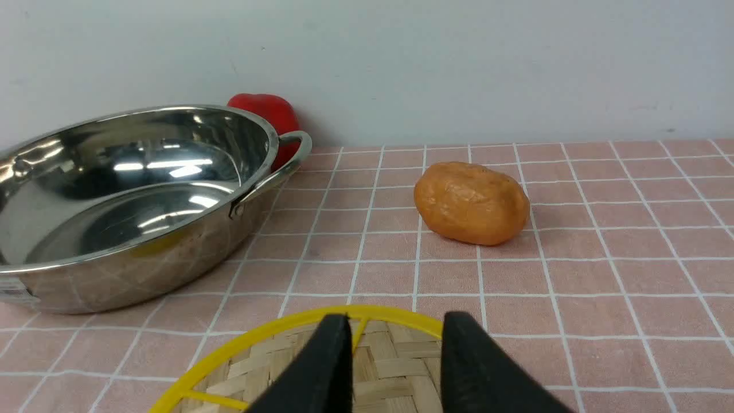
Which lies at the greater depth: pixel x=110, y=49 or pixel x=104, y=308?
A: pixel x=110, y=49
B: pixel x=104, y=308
A: pixel x=110, y=49

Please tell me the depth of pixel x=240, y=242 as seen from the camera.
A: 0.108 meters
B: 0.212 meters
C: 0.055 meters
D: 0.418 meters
D: 0.418 meters

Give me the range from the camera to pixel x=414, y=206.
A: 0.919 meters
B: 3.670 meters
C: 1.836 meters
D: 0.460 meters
D: 0.460 meters

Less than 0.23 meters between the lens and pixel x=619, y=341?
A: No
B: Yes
A: No

